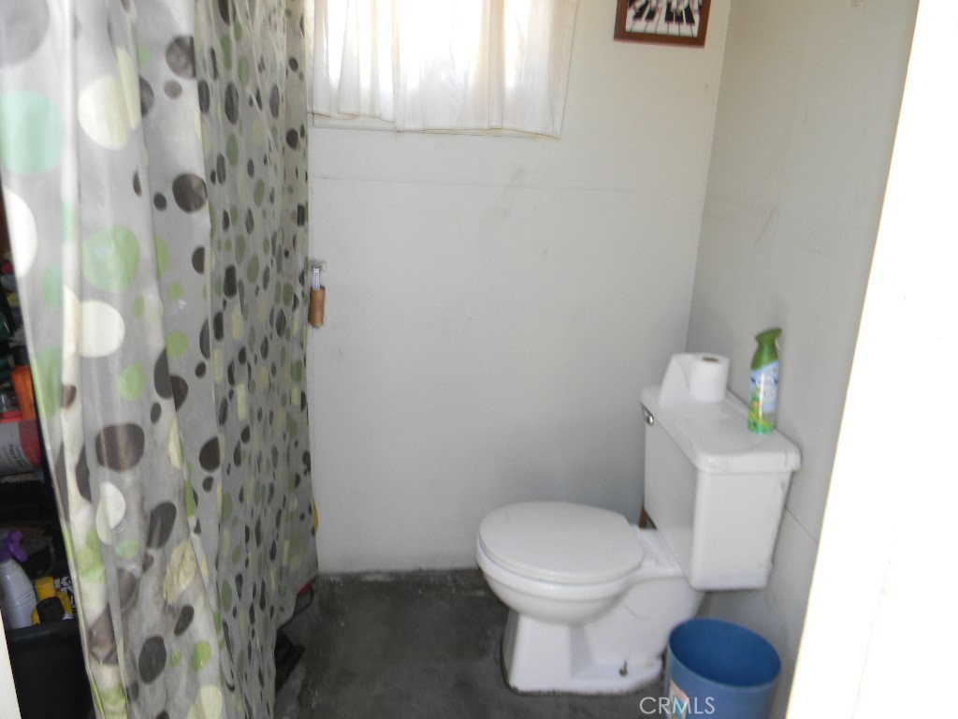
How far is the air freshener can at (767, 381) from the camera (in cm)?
177.8
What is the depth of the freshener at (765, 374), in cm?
177.8
